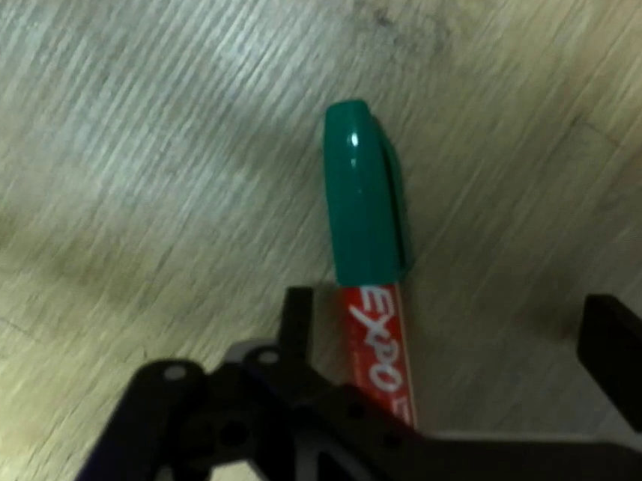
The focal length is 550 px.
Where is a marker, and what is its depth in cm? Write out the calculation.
Position in the image: (362, 166)
Edge pixels: (335, 268), (411, 259)
Apparent size = sqrt((411 - 335)**2 + (268 - 259)**2) = 77 px
True size ~ 2.3 cm
Distance = focal length * true size / apparent size = 550 * 2.3 / 77 = 16.4 cm
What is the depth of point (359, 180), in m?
0.156
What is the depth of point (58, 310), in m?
0.183
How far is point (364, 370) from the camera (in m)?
0.165
